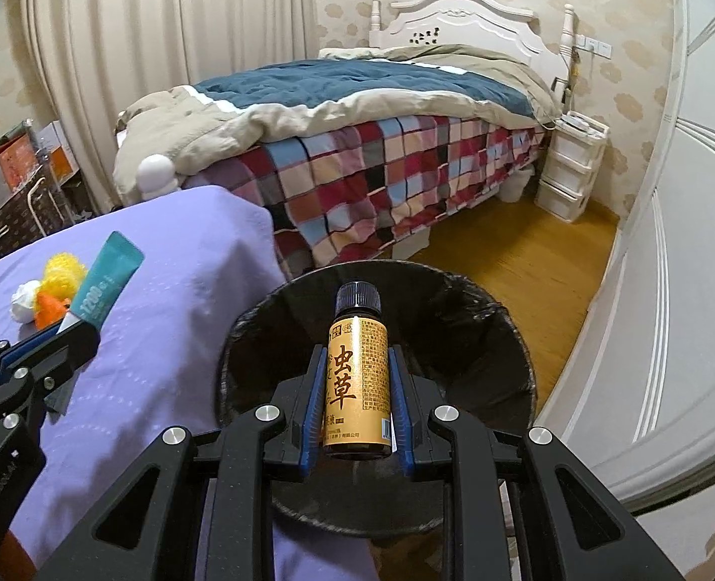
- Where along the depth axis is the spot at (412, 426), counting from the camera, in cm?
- 7.8 cm.
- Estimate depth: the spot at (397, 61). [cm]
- 150.0 cm.
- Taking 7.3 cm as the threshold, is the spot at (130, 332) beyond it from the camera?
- Yep.
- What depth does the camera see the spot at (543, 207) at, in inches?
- 57.9 in.
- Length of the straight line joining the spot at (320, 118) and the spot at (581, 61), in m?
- 1.748 m.
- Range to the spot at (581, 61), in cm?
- 102.7 cm.
